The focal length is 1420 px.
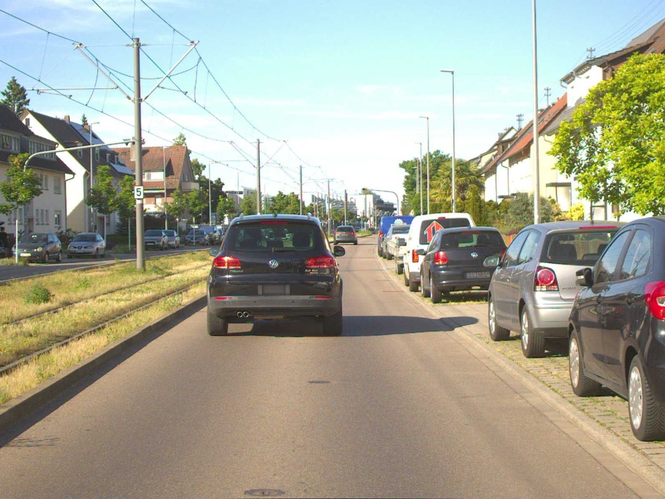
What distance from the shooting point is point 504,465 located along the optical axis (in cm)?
898

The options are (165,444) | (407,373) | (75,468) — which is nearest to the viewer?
(75,468)

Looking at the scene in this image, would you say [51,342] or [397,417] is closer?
[397,417]

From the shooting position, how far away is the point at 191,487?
830 centimetres

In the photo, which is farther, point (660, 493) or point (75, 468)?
point (75, 468)

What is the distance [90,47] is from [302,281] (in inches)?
1057

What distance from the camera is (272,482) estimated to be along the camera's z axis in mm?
8405

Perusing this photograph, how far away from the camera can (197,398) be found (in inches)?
486

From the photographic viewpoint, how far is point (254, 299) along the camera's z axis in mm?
18304

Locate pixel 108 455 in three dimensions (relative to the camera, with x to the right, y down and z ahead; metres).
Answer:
(-1.47, 1.34, 9.33)

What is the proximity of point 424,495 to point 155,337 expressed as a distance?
10926 millimetres

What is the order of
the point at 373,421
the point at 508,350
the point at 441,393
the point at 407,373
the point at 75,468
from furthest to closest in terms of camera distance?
the point at 508,350
the point at 407,373
the point at 441,393
the point at 373,421
the point at 75,468

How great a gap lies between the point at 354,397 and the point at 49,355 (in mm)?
4050

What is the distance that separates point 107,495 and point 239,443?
77.9 inches

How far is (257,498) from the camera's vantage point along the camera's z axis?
26.1ft

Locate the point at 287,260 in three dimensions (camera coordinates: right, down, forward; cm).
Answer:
(-57, 14, 1834)

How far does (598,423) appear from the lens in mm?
10649

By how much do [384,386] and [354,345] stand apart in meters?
4.29

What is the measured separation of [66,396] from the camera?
1241 centimetres

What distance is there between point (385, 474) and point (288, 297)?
31.4 feet

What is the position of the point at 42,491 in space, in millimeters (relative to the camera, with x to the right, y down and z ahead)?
(-1640, 1361, 8062)

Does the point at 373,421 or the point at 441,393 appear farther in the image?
the point at 441,393

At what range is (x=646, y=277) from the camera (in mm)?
9619
